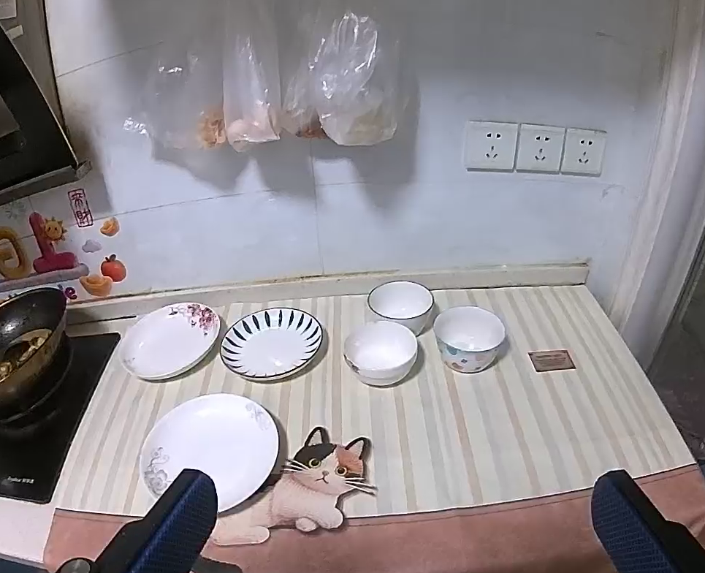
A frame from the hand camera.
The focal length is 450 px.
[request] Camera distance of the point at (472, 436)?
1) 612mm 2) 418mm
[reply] 1) 612mm
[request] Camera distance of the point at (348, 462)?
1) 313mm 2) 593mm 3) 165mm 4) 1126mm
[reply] 2) 593mm
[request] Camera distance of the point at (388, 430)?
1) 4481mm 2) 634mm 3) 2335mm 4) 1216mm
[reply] 2) 634mm
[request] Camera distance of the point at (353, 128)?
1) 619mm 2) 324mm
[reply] 1) 619mm
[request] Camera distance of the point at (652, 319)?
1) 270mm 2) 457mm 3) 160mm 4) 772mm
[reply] 4) 772mm
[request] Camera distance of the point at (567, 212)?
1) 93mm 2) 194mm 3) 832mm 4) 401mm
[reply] 3) 832mm
